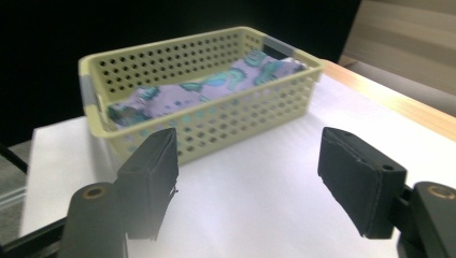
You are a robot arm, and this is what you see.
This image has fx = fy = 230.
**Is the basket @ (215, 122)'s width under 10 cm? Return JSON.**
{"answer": false}

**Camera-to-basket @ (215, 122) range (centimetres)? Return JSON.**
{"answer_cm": 27.1}

